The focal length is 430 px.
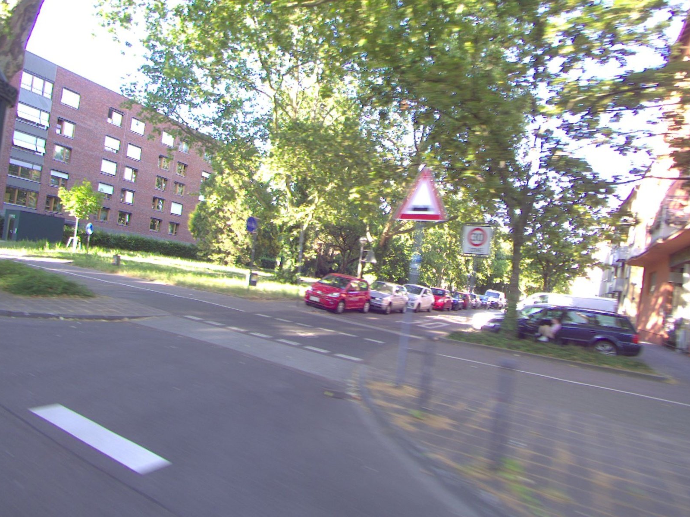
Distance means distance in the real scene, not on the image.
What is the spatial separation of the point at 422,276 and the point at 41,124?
53.6 meters

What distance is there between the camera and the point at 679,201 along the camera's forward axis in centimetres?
2026

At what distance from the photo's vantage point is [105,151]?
5573 centimetres

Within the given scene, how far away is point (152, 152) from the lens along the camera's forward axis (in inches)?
2429

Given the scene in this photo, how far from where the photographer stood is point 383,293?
20.4m

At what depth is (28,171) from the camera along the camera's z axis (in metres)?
51.3

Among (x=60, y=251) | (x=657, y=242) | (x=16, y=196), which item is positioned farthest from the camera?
(x=16, y=196)

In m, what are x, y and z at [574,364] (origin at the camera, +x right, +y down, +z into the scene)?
(5.83, 2.60, 10.84)

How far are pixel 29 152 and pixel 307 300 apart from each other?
159 feet

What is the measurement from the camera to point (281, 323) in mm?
11305

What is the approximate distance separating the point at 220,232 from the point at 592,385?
142ft

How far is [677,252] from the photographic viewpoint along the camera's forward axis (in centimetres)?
2046

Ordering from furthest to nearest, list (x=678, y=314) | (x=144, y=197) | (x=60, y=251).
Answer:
(x=144, y=197) → (x=60, y=251) → (x=678, y=314)

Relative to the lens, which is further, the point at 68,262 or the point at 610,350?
the point at 68,262

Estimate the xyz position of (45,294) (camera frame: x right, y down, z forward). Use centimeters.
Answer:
(-708, 83, 993)

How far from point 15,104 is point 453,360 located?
11.0 meters

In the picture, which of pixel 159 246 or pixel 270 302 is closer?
pixel 270 302

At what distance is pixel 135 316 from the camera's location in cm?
932

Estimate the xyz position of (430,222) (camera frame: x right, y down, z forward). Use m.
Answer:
(1.16, -0.48, 5.85)

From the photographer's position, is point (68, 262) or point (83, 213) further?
point (83, 213)

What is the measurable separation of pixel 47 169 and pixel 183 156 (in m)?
19.9

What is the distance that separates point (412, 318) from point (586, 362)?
32.4ft

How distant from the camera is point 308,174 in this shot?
2512cm
